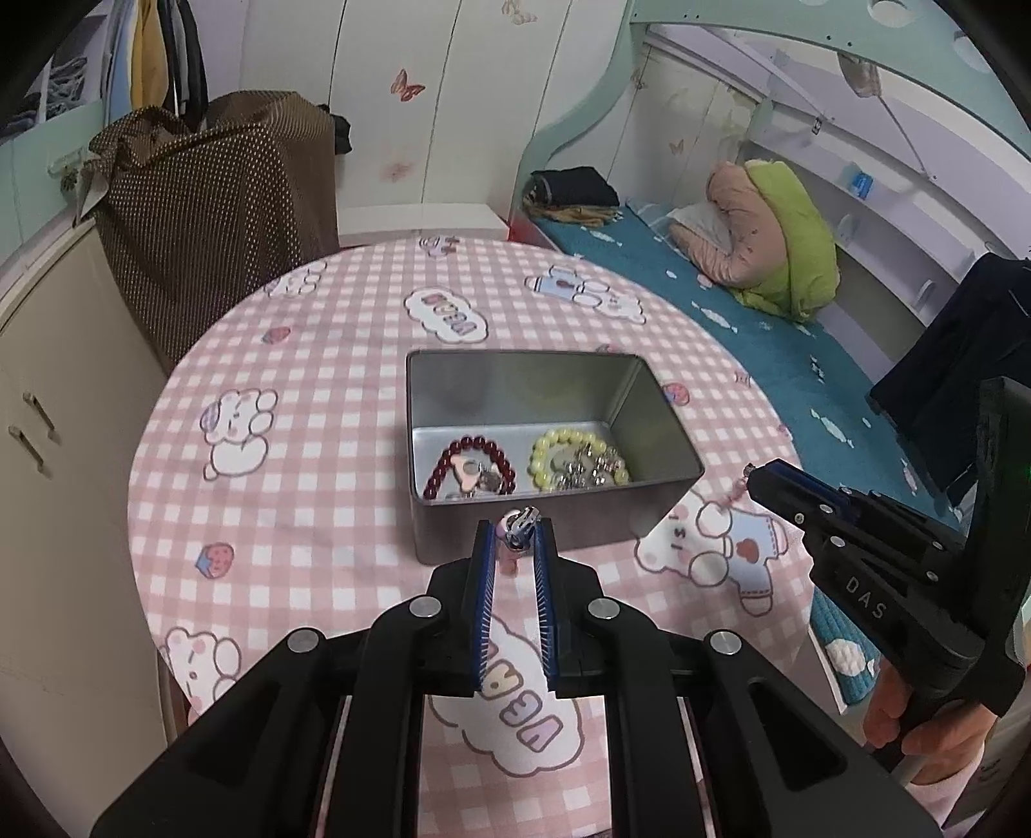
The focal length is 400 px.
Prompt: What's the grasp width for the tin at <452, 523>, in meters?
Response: 0.11 meters

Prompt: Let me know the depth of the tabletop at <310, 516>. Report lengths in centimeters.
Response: 20 centimeters

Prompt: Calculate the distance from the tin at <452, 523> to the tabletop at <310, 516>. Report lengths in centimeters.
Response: 10 centimeters

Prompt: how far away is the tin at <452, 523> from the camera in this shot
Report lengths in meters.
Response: 0.17 meters

